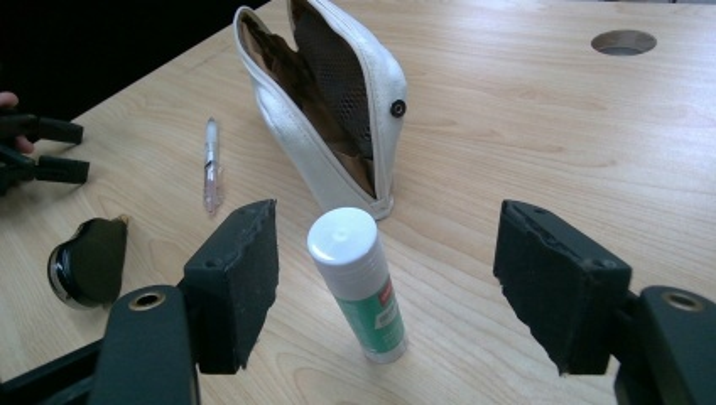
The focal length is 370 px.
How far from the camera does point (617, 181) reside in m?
0.233

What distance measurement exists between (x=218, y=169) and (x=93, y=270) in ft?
0.419

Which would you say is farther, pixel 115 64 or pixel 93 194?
pixel 115 64

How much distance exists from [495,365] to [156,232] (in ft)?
0.878

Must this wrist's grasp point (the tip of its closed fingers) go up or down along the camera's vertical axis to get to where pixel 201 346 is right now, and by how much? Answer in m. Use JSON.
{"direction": "down", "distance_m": 0.020}

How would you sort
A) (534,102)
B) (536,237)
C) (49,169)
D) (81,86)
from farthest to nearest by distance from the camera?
1. (81,86)
2. (49,169)
3. (534,102)
4. (536,237)

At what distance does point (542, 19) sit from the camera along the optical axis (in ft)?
1.293

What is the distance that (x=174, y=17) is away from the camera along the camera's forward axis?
76.5 cm

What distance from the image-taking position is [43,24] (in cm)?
61.2

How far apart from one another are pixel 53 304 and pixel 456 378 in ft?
0.954

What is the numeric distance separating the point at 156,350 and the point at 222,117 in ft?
1.261

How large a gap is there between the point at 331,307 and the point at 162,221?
0.584 feet

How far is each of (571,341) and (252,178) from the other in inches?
11.17

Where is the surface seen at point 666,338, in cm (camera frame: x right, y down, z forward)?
(4.7, 2.0, 5.5)

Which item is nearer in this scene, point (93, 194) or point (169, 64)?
point (93, 194)

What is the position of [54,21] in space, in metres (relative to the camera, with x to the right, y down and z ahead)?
(-0.514, -0.311, 0.622)

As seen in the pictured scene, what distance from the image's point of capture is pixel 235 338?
0.235 feet

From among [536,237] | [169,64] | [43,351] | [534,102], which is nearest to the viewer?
[536,237]

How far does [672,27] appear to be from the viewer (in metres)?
0.332

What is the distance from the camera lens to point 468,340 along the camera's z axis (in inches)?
7.39

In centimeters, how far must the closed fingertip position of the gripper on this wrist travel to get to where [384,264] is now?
2.7

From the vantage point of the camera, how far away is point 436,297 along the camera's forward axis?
207 mm

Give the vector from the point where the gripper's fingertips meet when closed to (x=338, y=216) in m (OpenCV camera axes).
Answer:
(-0.015, -0.003, 0.021)

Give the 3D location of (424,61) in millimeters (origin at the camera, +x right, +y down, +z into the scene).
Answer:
(73, -150, 387)

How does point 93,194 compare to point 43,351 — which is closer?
point 43,351

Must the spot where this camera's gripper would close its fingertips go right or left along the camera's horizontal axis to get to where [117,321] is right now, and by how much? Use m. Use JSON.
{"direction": "left", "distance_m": 0.049}

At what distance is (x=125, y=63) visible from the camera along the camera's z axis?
72.2cm
